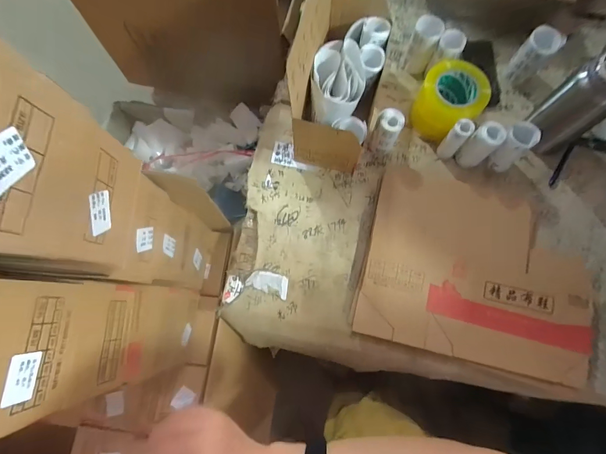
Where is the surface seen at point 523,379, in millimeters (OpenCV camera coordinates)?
(411, 284, 615)

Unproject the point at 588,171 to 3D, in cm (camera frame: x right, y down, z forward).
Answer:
(59.1, -11.5, 69.2)

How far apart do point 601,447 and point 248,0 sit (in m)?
1.527

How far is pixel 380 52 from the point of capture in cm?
66.7

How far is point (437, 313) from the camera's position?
61.9cm

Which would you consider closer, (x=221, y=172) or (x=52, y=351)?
(x=52, y=351)

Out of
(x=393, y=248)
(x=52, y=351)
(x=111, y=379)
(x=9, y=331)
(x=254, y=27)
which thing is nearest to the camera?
(x=9, y=331)

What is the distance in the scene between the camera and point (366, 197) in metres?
0.689

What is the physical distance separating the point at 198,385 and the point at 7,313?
433 millimetres

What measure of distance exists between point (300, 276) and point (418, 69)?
522mm

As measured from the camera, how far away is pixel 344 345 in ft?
2.042

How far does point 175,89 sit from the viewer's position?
1.188 metres

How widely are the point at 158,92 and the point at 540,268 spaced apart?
4.118ft

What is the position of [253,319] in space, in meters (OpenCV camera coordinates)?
(-0.094, 0.175, 0.624)

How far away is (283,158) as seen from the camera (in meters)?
0.709

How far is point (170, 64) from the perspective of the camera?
44.36 inches

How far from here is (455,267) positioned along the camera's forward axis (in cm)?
63.2

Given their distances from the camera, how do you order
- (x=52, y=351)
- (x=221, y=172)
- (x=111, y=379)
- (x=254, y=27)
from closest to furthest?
(x=52, y=351) < (x=111, y=379) < (x=221, y=172) < (x=254, y=27)

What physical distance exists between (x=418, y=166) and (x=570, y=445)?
2.765 feet

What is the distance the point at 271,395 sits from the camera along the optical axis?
83.6 centimetres

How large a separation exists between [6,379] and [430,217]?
2.134 ft

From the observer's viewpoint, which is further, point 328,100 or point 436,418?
point 436,418

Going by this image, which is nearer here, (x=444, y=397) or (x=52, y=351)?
(x=52, y=351)
